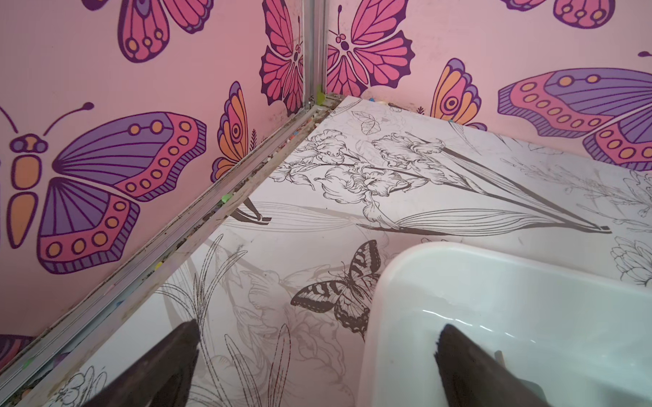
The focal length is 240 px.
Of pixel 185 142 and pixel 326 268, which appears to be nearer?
pixel 326 268

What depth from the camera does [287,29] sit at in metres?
0.38

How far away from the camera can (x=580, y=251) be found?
23.1 centimetres

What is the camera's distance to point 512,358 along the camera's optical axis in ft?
0.55

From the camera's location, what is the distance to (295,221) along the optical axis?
0.796 ft

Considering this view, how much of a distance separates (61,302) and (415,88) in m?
0.51

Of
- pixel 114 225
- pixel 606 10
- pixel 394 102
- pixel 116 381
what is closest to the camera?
pixel 116 381

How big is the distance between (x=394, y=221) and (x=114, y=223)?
27.6cm

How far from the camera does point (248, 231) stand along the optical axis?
0.762ft

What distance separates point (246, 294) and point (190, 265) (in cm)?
5.7

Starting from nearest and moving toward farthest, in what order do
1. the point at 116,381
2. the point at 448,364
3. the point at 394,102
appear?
the point at 116,381, the point at 448,364, the point at 394,102

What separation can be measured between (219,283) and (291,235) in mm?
71

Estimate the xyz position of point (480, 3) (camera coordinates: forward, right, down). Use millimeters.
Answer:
(320, 201, -244)

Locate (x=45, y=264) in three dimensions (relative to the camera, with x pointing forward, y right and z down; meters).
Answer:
(0.194, -0.232, 0.047)

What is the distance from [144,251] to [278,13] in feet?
1.13

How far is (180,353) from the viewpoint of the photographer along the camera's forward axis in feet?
0.25

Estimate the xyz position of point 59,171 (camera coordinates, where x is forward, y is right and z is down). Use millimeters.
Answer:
(182, -208, -24)

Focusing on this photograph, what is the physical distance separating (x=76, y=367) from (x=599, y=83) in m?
0.58

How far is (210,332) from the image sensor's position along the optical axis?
174 millimetres

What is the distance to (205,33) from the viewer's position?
0.842 feet

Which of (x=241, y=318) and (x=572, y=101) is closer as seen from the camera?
(x=241, y=318)

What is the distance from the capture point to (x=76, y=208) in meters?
0.20

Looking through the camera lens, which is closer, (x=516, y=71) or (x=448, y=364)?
(x=448, y=364)
